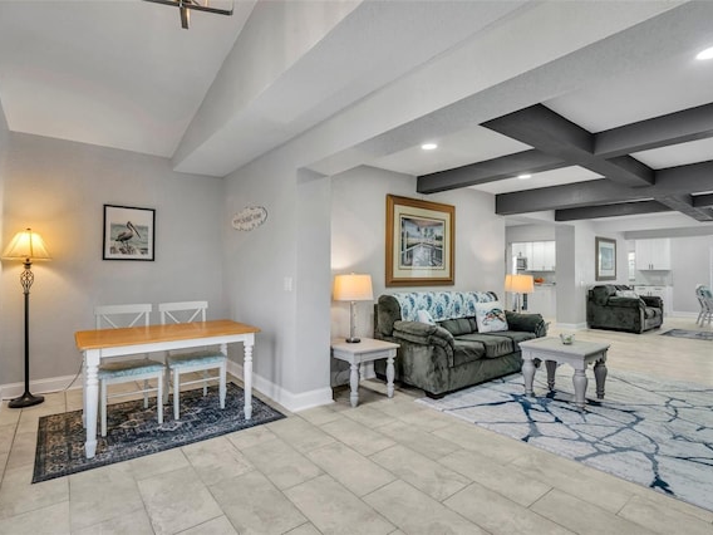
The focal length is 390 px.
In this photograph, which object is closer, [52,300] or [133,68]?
[133,68]

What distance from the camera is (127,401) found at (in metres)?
3.61

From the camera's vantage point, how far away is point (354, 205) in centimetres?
453

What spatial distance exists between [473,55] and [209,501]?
266 centimetres

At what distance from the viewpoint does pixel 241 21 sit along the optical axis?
2.84 m

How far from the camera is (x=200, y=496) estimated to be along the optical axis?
84.2 inches

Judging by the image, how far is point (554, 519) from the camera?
1.96 m

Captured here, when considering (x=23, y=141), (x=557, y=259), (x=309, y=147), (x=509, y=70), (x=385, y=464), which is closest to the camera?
(x=509, y=70)

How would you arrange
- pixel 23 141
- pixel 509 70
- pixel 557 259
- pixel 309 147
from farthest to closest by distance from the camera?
pixel 557 259, pixel 23 141, pixel 309 147, pixel 509 70

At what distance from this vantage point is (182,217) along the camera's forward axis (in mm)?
4643

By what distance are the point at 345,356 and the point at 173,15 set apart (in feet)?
9.77

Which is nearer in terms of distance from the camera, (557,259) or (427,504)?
(427,504)

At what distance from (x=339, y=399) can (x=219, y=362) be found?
3.84 feet

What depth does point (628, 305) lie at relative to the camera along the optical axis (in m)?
8.07

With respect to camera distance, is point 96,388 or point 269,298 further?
point 269,298

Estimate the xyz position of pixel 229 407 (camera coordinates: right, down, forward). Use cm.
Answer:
(-113, 124, 347)

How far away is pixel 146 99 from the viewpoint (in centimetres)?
359

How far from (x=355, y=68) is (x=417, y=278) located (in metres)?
3.31

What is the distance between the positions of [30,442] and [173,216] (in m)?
2.59

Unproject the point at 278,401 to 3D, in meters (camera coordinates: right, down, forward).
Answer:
(-0.73, 1.24, 3.66)

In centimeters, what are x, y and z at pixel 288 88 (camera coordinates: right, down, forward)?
(-42, -110, 242)

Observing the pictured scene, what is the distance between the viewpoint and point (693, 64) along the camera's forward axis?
2.46 m

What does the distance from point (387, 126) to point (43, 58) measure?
8.97 ft
